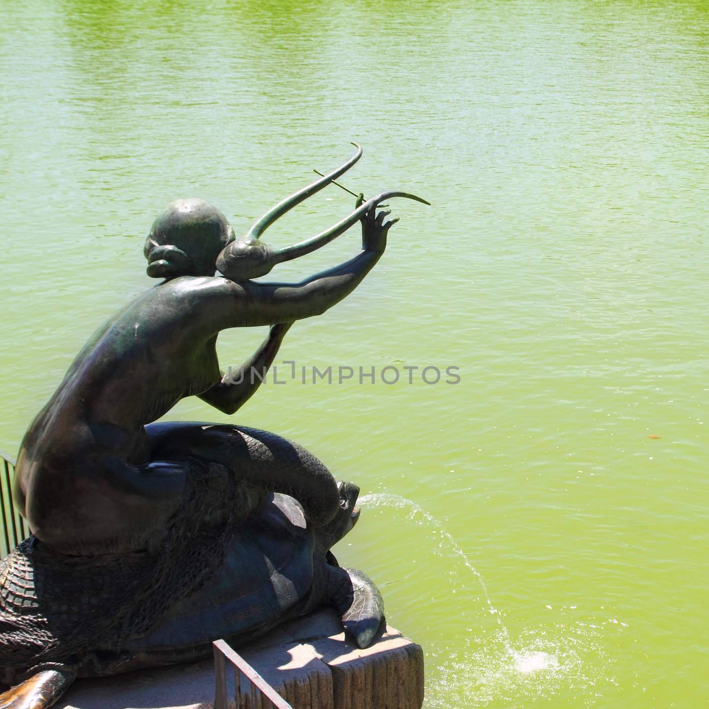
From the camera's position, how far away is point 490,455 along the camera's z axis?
813cm

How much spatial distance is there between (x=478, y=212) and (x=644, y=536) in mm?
7682

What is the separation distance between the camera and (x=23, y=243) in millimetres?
13162

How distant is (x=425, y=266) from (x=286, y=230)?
6.56ft

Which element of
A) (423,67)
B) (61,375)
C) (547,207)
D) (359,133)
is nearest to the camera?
(61,375)

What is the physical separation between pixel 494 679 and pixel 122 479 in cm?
254

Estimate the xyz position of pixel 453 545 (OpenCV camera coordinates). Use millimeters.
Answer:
(612, 1178, 7067)

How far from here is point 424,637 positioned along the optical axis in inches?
243

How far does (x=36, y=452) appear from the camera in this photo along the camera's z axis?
4.22 meters

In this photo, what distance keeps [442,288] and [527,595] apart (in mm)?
5440

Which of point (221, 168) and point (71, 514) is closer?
point (71, 514)

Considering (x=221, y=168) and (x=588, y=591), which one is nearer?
(x=588, y=591)

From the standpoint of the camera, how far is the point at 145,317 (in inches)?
166

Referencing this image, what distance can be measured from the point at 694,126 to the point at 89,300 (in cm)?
1132

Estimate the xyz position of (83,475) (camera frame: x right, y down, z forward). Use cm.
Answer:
(-98, 44, 413)

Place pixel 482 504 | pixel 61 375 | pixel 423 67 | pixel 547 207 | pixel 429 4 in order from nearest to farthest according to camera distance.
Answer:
pixel 482 504, pixel 61 375, pixel 547 207, pixel 423 67, pixel 429 4

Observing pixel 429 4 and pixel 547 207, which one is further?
pixel 429 4

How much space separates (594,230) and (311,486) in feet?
31.1

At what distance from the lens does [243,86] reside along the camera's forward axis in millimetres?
22533

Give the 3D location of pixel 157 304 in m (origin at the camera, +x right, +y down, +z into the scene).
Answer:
(-0.73, -0.19, 4.23)

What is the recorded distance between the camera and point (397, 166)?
53.2 feet

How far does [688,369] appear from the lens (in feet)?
31.2

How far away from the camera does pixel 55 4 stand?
116ft
